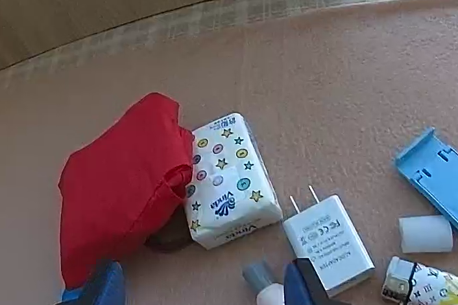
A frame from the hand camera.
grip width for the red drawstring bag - 11 cm
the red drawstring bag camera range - 24 cm
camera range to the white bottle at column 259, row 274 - 22 cm
